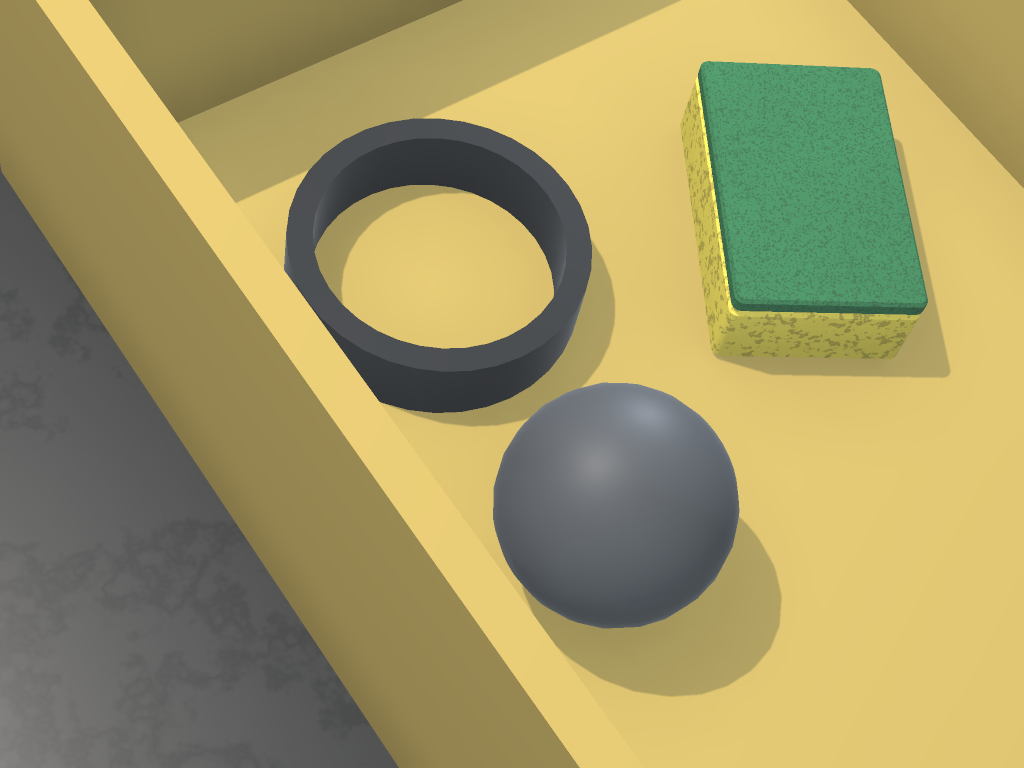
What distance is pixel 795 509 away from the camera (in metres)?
0.545

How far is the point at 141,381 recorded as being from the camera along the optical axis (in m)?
0.540

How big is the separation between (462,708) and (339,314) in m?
0.149

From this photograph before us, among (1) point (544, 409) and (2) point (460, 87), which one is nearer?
(1) point (544, 409)

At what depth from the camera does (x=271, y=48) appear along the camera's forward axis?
23.00 inches

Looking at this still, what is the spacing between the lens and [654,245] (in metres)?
0.587

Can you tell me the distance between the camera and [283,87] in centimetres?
59.9

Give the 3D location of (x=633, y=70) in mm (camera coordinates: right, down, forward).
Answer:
(41, -106, 624)

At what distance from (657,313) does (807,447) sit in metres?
0.063

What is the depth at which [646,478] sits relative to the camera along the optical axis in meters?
0.468

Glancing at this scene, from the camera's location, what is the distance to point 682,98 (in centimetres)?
62.0

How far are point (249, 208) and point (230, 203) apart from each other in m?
0.144

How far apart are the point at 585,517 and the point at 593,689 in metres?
0.064

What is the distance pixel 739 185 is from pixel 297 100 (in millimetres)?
147

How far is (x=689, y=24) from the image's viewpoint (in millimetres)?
638

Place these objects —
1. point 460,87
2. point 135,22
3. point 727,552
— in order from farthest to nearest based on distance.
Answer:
point 460,87 > point 135,22 > point 727,552

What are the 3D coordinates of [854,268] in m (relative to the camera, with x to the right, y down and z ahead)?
(0.103, -0.035, 0.553)

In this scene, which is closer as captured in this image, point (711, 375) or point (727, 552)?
point (727, 552)

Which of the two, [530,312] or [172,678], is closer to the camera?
[172,678]

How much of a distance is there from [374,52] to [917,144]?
7.33 inches

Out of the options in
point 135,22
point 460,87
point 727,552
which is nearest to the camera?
point 727,552

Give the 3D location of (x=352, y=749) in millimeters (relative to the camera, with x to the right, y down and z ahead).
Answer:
(-43, 98, 492)

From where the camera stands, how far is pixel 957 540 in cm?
54.8
